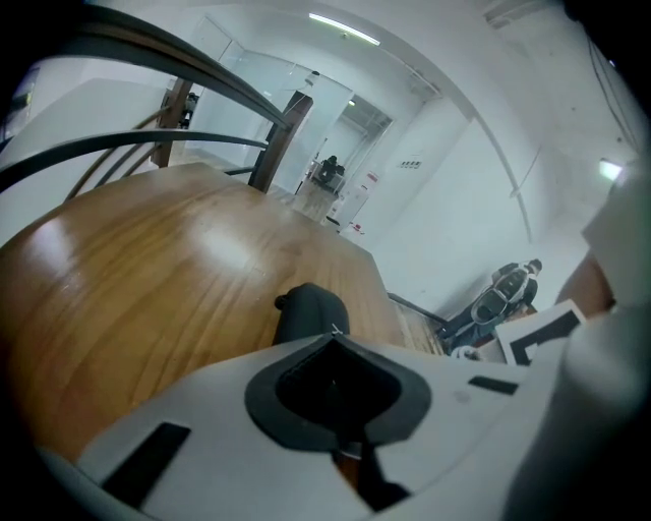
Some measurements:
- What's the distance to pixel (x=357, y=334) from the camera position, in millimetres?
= 201
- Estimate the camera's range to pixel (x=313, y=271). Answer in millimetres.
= 254
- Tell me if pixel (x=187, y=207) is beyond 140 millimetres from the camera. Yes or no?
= Yes
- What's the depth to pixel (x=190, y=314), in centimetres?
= 10.7
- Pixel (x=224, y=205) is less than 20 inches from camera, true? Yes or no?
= Yes
